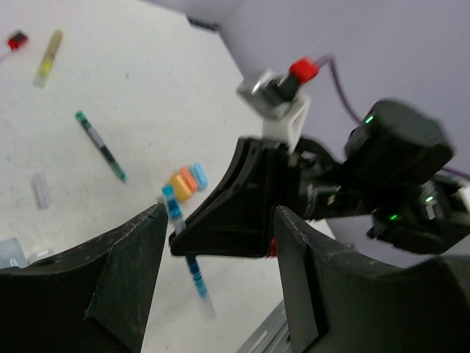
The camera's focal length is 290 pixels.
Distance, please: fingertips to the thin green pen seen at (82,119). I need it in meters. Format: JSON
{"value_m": 0.341}
